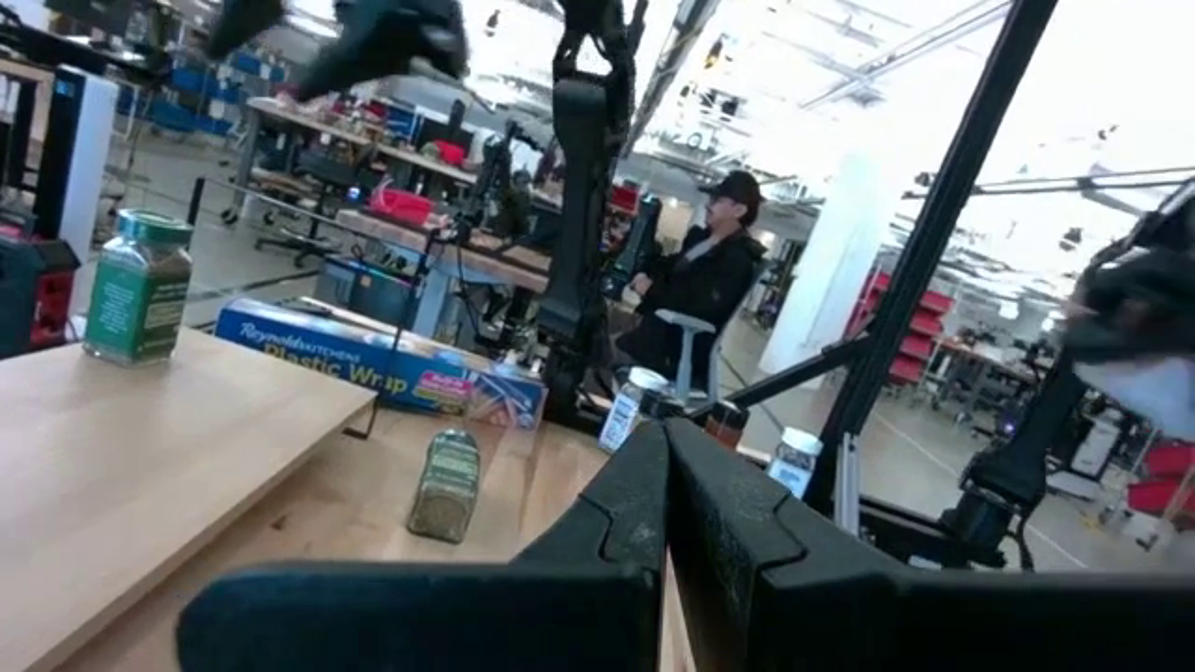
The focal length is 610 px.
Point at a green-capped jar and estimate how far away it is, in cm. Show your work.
Pixel: (142, 269)
Opposite edges: (125, 365), (155, 213)
Size in pixels = sqrt((155 - 125)^2 + (365 - 213)^2) = 155 px
Real size ≈ 11.3 cm
Depth = focal length * real size / size in pixels = 610 * 11.3 / 155 = 44.5 cm
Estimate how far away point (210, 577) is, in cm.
33.8
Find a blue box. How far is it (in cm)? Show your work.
Pixel: (437, 379)
Opposite edges: (223, 309), (540, 414)
Size in pixels = sqrt((540 - 223)^2 + (414 - 309)^2) = 334 px
Real size ≈ 34.5 cm
Depth = focal length * real size / size in pixels = 610 * 34.5 / 334 = 63.0 cm
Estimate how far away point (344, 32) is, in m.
0.345
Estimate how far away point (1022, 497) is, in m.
0.776
